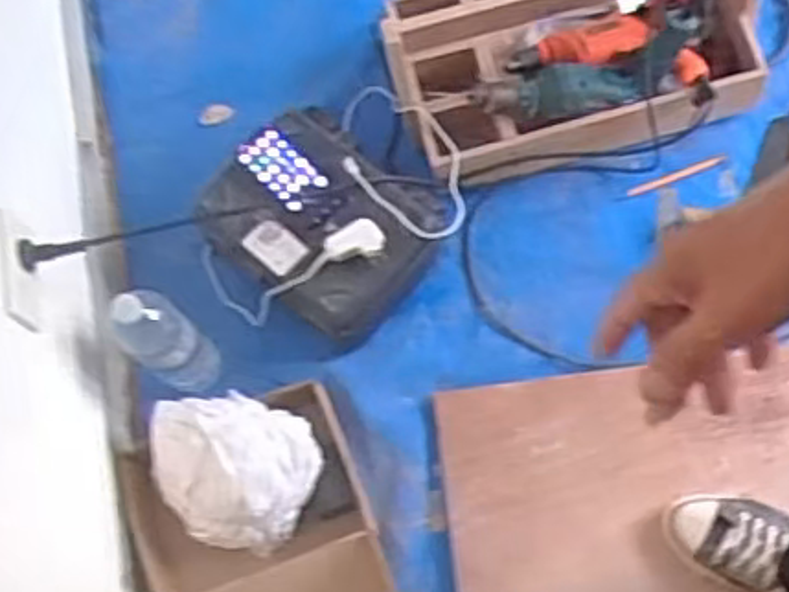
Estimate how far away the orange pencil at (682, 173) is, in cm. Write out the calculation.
Edges: (627, 195), (726, 158)
Actual size across the line of sight ≈ 14.8 cm
Size in pixels = √((726 - 627)² + (195 - 158)²) = 106 px
Focal length ≈ 1030 px
Distance from the camera = focal length × actual size / size in pixels = 1030 × 14.8 / 106 = 143.8 cm
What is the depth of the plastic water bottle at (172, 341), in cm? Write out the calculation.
Edges: (115, 296), (211, 387)
Actual size across the line of sight ≈ 16.1 cm
Size in pixels = √((211 - 115)² + (387 - 296)²) = 132 px
Distance from the camera = focal length × actual size / size in pixels = 1030 × 16.1 / 132 = 125.6 cm
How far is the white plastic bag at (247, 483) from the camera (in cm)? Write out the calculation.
Edges: (151, 471), (323, 471)
Actual size across the line of sight ≈ 20.7 cm
Size in pixels = 323 - 151 = 172 px
Distance from the camera = focal length × actual size / size in pixels = 1030 × 20.7 / 172 = 124.0 cm
